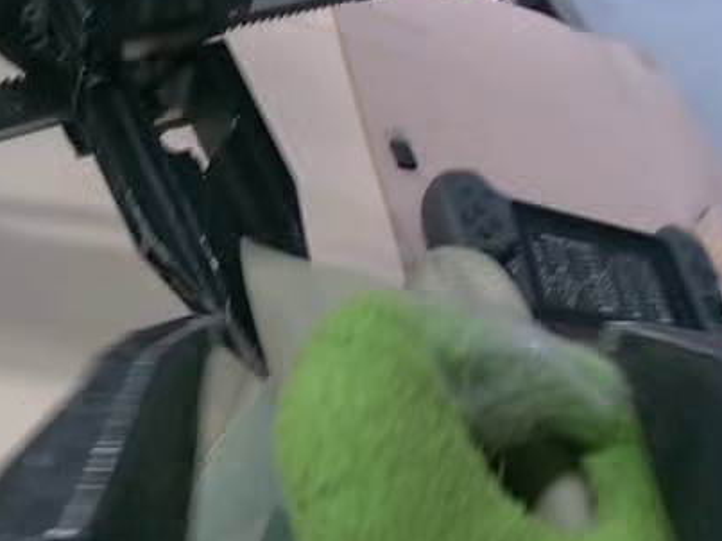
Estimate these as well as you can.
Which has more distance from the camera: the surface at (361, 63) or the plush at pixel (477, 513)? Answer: Of the plush at pixel (477, 513) and the surface at (361, 63), the more distant from the viewpoint is the surface at (361, 63).
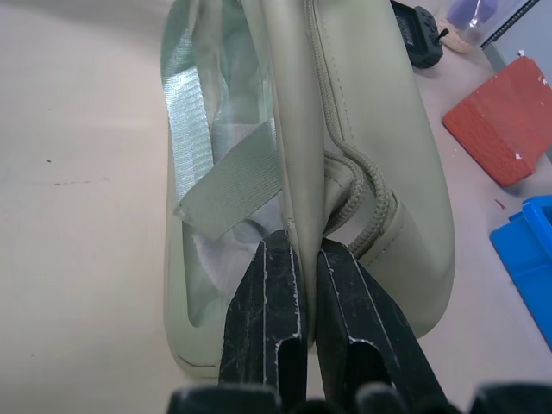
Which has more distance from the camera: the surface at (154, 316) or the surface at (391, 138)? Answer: Of the surface at (391, 138) and the surface at (154, 316), the more distant from the viewpoint is the surface at (154, 316).
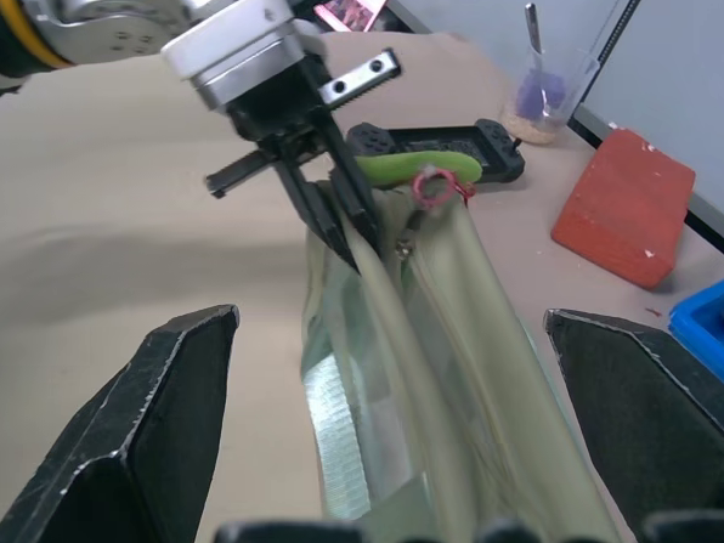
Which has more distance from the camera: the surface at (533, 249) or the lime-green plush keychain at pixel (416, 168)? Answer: Of the lime-green plush keychain at pixel (416, 168) and the surface at (533, 249), the more distant from the viewpoint is the surface at (533, 249).
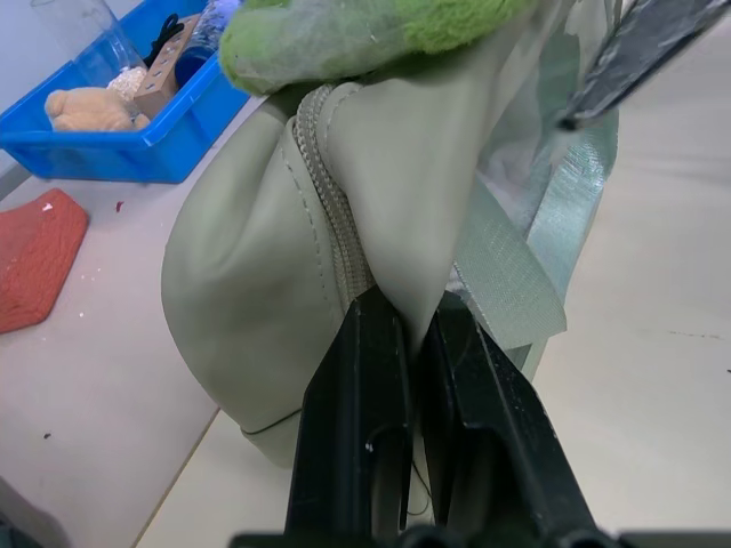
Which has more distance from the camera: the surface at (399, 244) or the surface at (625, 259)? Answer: Of the surface at (625, 259) and the surface at (399, 244), the more distant from the viewpoint is the surface at (625, 259).
